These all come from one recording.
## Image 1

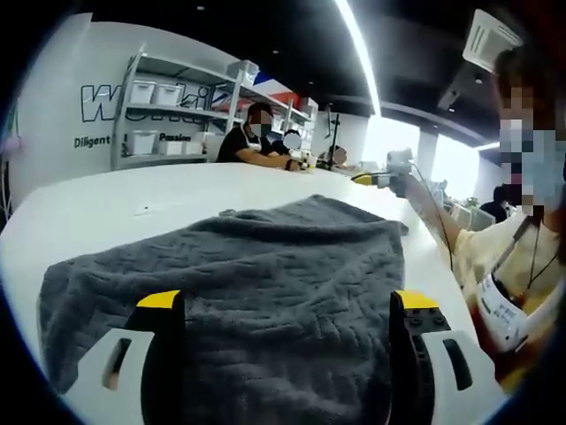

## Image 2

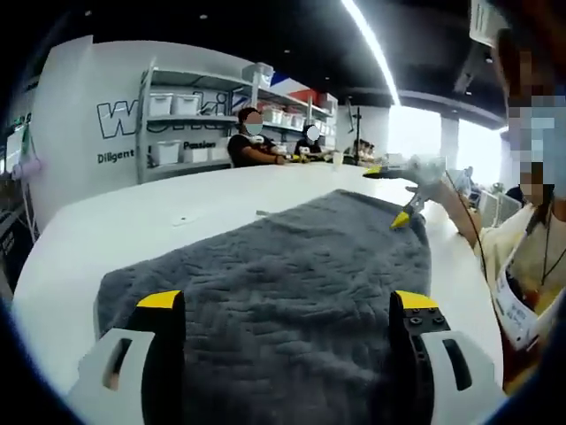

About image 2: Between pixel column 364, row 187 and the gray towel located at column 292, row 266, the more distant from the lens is pixel column 364, row 187.
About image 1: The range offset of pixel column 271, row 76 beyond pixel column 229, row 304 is 3.366 metres.
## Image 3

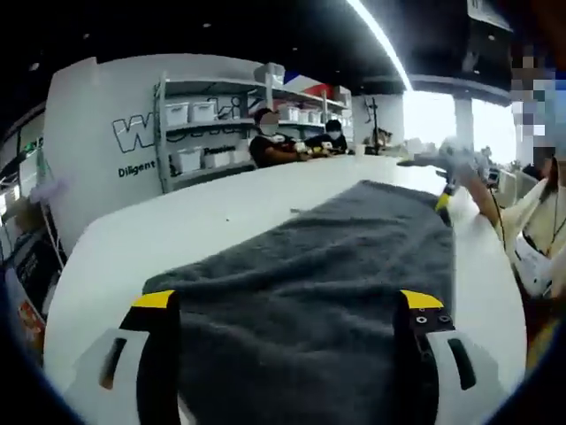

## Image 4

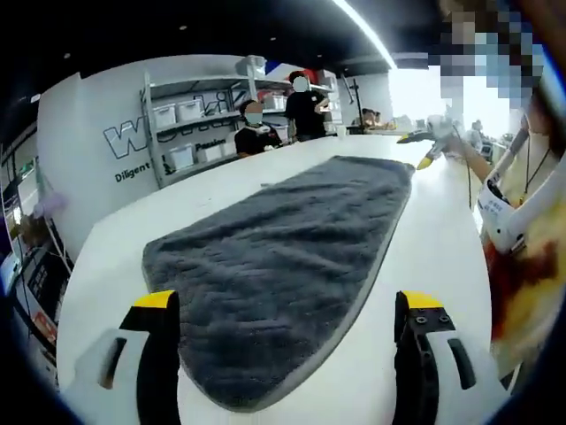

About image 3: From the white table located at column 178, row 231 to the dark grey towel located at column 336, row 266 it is 0.344 metres.
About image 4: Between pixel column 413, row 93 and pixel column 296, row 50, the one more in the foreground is pixel column 296, row 50.
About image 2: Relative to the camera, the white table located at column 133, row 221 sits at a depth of 0.325 metres.
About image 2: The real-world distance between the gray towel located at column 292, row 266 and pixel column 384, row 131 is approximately 5.930 metres.
